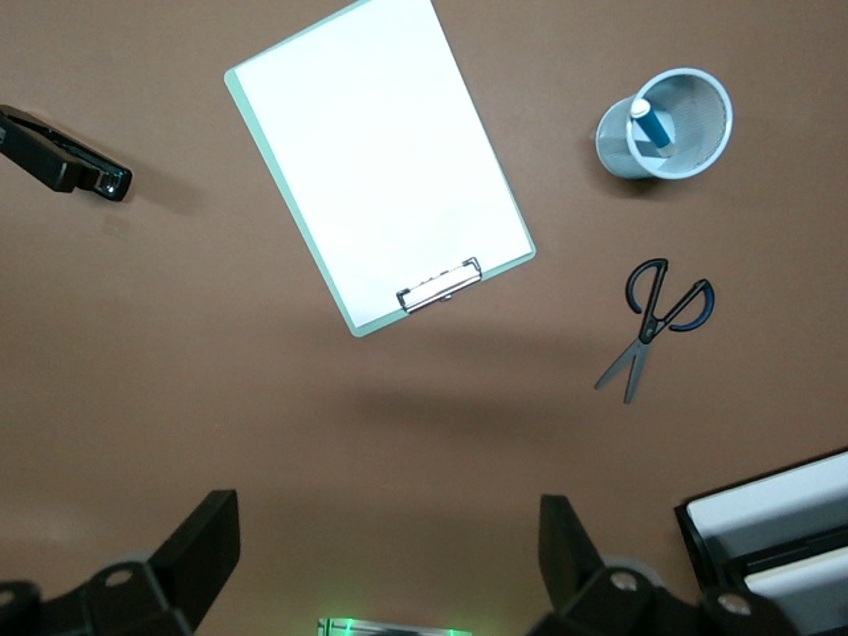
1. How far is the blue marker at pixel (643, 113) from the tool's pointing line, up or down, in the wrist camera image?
Move 197 mm up.
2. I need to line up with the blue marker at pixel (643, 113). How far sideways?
189 mm right or so.
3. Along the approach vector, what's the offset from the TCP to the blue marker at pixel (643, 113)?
Still 272 mm.
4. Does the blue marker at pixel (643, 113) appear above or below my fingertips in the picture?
In the picture, the blue marker at pixel (643, 113) is above the fingertips.
